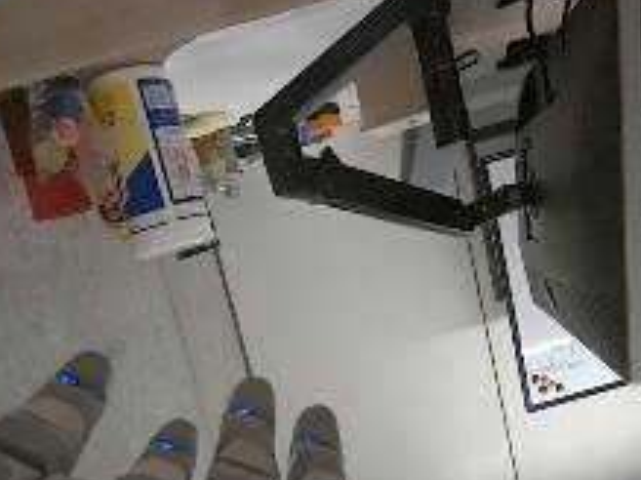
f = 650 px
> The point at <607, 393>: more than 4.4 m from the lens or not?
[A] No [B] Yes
A
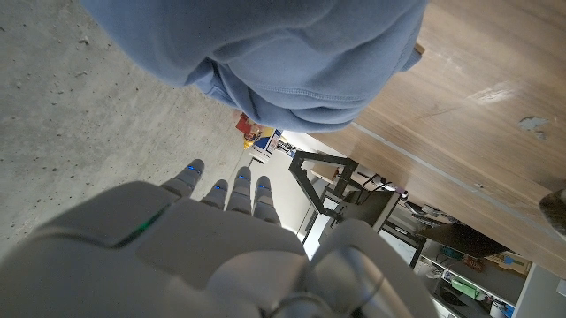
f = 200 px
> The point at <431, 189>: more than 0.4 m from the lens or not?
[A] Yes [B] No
A
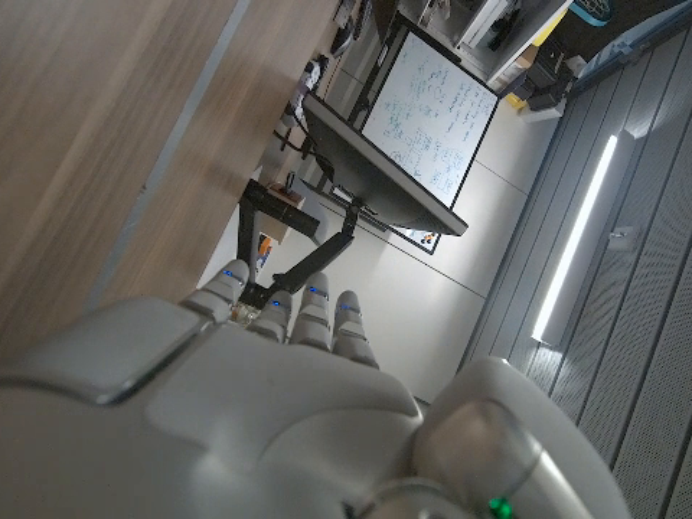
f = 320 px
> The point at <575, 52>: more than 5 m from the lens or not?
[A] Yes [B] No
B
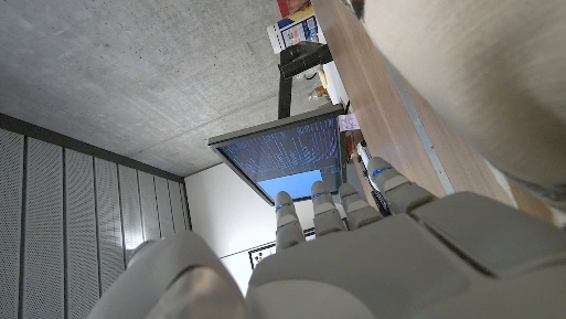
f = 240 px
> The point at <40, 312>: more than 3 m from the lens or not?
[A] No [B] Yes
A
